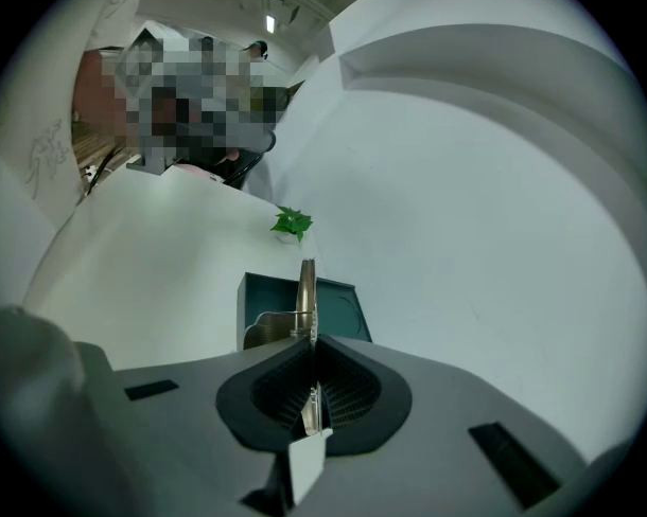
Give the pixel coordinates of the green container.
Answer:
(337, 309)

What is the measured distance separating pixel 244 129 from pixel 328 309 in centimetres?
29.3

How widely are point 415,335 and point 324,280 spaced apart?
202mm

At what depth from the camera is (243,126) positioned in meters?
0.109

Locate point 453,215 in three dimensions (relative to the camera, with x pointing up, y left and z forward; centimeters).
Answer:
(7.8, -24.0, 24.4)

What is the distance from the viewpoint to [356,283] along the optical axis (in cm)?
38.1

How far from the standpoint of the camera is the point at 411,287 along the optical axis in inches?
11.12

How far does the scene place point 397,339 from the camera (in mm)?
275

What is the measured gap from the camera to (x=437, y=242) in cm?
26.0

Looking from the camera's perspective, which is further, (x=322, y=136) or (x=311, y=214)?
(x=322, y=136)

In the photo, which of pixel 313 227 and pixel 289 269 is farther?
pixel 313 227

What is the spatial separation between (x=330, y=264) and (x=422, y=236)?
0.851ft

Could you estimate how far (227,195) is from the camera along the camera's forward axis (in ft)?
1.278

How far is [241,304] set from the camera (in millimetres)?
223

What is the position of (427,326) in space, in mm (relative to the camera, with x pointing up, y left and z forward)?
(-120, -184, 241)

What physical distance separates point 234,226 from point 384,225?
14.01 inches

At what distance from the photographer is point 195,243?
257mm

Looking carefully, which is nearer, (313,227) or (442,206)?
(442,206)
